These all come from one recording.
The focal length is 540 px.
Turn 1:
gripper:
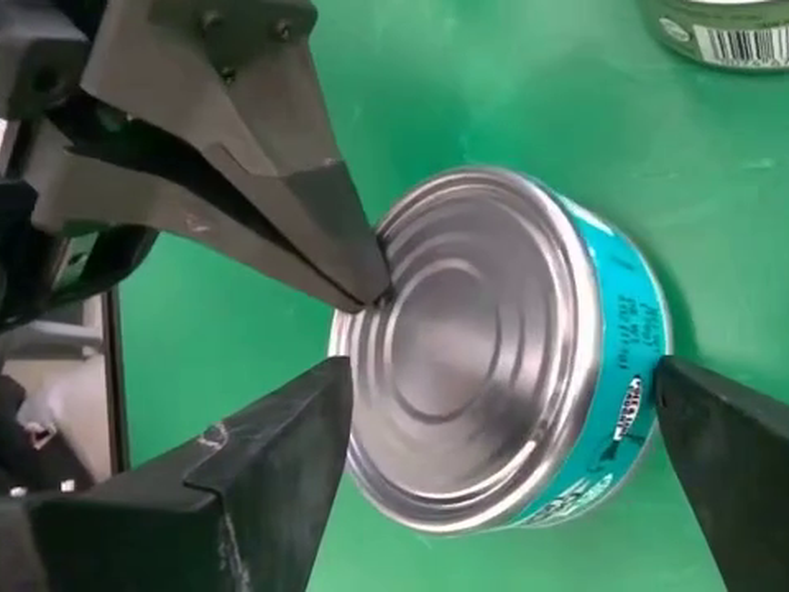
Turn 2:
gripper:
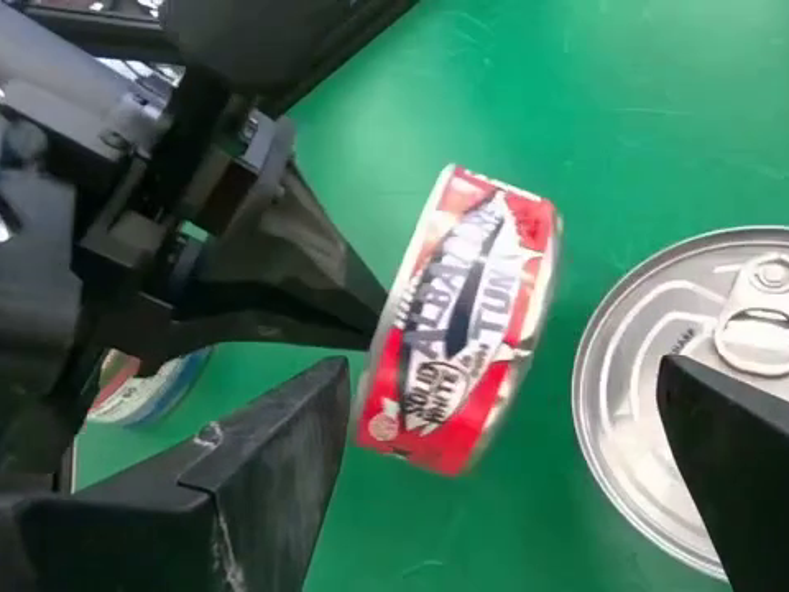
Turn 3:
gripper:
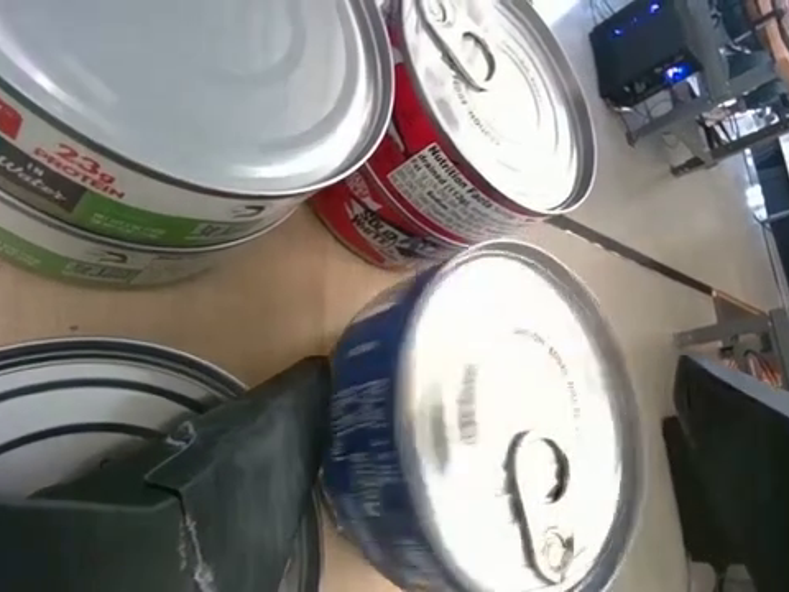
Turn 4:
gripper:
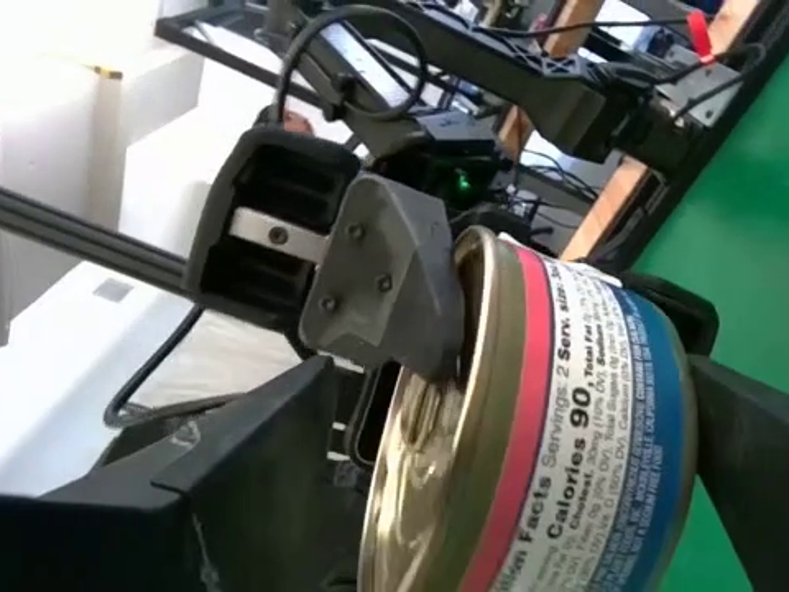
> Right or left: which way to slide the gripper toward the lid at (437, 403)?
left
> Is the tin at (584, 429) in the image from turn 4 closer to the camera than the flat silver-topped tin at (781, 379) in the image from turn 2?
yes
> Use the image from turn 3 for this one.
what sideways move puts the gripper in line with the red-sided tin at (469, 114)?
left by 1.0 centimetres
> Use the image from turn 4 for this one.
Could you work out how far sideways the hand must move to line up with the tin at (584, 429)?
right by 0.9 centimetres
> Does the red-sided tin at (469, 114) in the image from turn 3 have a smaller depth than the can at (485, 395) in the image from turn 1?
no
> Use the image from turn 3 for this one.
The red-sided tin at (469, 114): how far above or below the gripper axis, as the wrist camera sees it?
up by 5.0 centimetres
